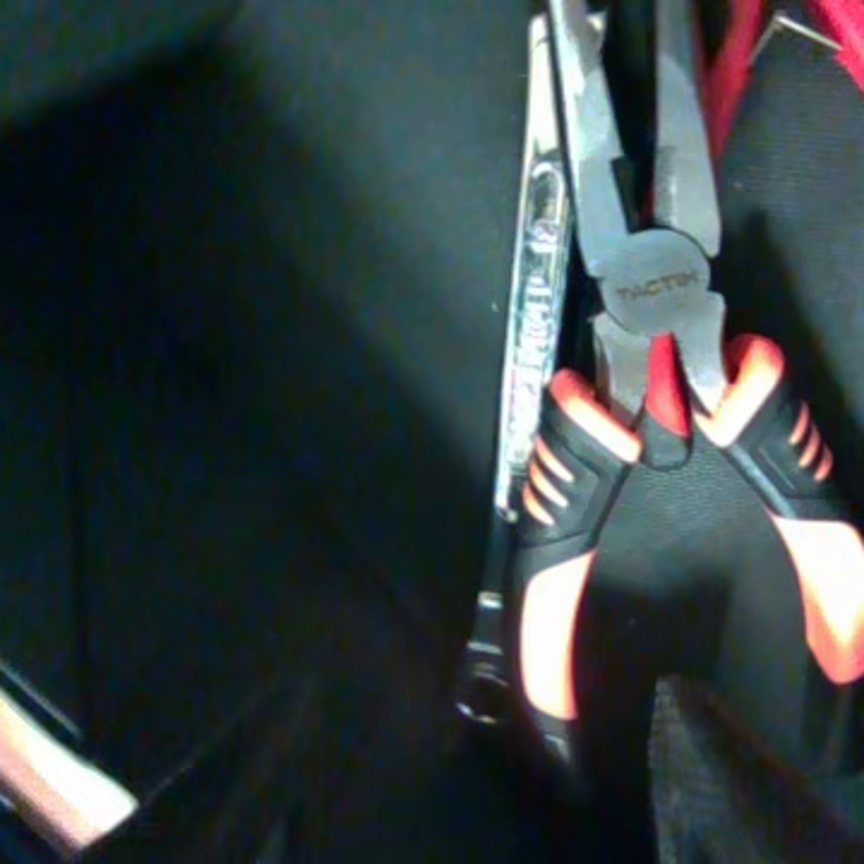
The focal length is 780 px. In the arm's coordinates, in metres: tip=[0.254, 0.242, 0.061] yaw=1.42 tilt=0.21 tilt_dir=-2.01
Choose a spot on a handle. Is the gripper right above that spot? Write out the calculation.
Handle: at (584, 445)
Going straight down, the gripper lands at: (536, 540)
Error right in the image ≈ 0.007 m
Error up in the image ≈ 0.019 m
Image right, in the arm's axes = (cos(yaw), sin(yaw)) = (cos(1.42), sin(1.42)) = (0.150, 0.989)
Image up, in the arm's axes = (-sin(yaw), cos(yaw)) = (-0.989, 0.150)
Move = error right × image right + error up × image up = 0.007 × (0.150, 0.989) + 0.019 × (-0.989, 0.150) = (-0.018, 0.010) m
New position = tip + move = (0.254, 0.242) + (-0.018, 0.010) = (0.236, 0.252) m
Length of the move = √((-0.018)² + 0.010²) = 0.021 m
Lined up (within 0.02 m)? 0.021 ≥ 0.02, so no
